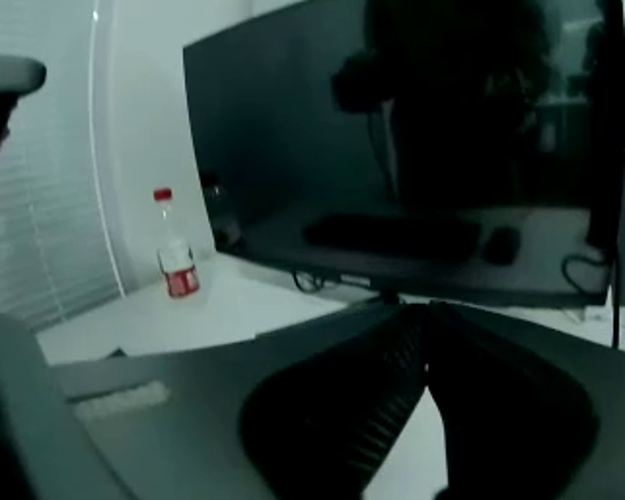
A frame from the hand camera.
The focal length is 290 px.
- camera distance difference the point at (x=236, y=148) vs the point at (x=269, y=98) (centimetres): 8
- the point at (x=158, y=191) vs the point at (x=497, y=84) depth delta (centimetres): 34
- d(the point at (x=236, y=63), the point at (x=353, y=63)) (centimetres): 20
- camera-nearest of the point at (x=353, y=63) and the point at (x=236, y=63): point at (x=353, y=63)
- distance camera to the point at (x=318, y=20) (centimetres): 27
